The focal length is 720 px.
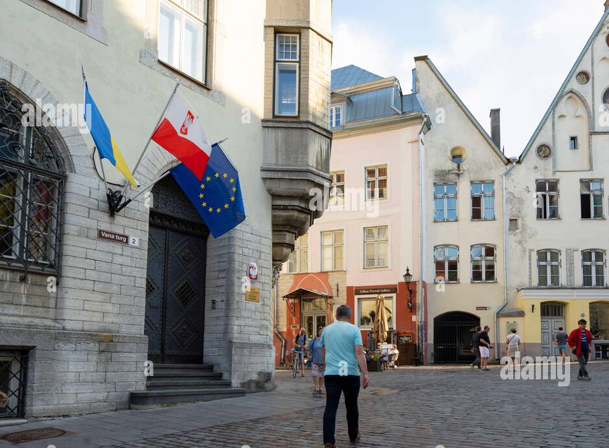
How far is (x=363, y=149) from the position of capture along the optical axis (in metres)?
37.1

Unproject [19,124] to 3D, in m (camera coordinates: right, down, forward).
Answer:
(-4.25, -1.49, 11.07)

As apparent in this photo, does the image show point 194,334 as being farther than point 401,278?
No

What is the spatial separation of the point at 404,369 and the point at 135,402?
1772cm

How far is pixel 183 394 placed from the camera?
13.0m

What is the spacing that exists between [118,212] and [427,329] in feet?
80.0

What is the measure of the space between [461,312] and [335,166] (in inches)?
389

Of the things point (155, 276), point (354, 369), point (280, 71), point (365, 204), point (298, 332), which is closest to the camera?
point (354, 369)

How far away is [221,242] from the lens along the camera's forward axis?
1552 cm

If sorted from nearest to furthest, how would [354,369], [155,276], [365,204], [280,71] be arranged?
1. [354,369]
2. [155,276]
3. [280,71]
4. [365,204]

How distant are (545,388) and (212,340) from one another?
7588 millimetres

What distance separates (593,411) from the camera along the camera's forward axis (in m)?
11.4

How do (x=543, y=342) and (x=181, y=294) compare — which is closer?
(x=181, y=294)

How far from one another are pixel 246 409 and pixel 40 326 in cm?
358

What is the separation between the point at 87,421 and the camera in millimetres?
10630

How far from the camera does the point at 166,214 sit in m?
14.4

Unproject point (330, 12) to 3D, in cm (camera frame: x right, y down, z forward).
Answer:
(64, -523, 1795)

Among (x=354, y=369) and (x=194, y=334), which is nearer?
(x=354, y=369)

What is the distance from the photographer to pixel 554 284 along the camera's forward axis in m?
34.7

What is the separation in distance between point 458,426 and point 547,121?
29952mm

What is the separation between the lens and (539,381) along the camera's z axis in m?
18.5

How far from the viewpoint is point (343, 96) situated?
126 ft

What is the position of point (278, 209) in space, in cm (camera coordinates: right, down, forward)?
(-59, -33, 1700)
